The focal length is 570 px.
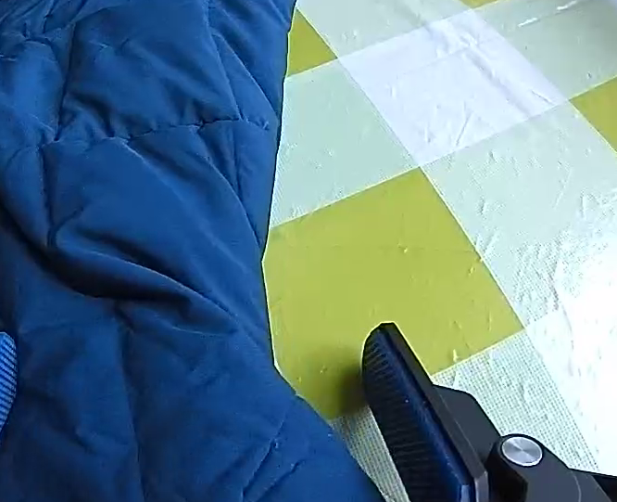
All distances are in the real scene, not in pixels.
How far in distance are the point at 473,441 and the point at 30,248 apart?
106 mm

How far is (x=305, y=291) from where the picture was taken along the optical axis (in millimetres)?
143

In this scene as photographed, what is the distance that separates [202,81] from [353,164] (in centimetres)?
4.8

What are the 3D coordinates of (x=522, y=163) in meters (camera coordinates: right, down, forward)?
(0.062, -0.023, 0.155)

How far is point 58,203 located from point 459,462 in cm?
10.3

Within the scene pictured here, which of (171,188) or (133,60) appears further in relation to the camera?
(133,60)

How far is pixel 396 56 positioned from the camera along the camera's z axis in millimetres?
185

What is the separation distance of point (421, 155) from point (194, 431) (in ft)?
0.328

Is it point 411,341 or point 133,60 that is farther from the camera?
point 133,60

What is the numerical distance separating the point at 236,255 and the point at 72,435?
5.3 centimetres

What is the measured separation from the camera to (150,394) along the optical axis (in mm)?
105

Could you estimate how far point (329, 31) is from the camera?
19.7cm

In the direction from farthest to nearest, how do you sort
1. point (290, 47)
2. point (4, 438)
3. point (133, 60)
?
point (290, 47), point (133, 60), point (4, 438)

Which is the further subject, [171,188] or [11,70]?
[11,70]

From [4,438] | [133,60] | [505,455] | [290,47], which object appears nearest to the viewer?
[505,455]

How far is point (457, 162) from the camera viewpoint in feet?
0.517

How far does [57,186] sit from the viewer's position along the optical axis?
0.424ft

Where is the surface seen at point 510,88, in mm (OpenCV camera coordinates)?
(66, -49, 170)

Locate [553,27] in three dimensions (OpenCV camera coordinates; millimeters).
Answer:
(91, -76, 183)

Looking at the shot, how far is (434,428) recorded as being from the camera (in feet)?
0.290

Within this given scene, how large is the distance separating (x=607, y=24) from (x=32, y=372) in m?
0.213

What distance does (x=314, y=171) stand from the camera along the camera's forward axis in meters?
0.163

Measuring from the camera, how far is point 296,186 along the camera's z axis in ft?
0.527
